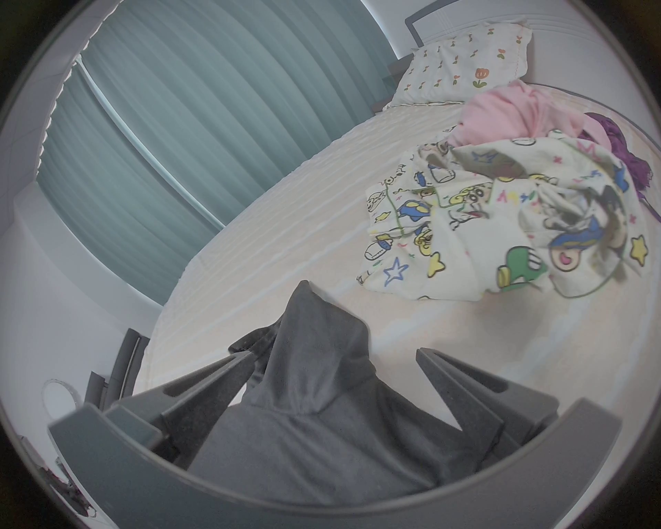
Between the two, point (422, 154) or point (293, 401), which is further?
point (422, 154)

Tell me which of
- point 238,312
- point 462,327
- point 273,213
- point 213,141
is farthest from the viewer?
point 213,141

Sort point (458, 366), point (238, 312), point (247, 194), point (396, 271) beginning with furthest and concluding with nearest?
1. point (247, 194)
2. point (238, 312)
3. point (396, 271)
4. point (458, 366)

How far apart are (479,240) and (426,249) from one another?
0.053 m

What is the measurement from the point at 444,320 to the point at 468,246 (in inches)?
2.42

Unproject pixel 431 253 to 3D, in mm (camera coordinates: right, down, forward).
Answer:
(87, -10, 141)

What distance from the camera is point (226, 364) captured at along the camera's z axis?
7.1cm

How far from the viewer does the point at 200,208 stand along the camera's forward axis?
1.182 m

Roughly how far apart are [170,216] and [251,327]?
1.586 meters

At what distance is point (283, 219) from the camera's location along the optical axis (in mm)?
459

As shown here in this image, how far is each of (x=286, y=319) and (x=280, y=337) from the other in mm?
19

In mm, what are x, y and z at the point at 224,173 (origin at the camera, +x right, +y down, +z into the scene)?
(-754, -656, 1079)

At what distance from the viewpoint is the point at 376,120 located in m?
0.689

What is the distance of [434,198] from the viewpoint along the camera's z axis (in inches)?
6.74

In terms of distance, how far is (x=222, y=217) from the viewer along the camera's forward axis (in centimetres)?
128.9

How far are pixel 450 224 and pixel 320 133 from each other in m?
1.270

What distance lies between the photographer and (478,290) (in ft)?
0.367

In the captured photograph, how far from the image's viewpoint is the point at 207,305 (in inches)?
16.30

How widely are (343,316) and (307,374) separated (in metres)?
0.062

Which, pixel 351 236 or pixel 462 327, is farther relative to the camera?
pixel 351 236

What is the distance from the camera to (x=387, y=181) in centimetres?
27.3

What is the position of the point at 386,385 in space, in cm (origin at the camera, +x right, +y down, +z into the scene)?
(4.4, 9.3, 11.9)

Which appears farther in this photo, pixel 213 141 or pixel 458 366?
pixel 213 141
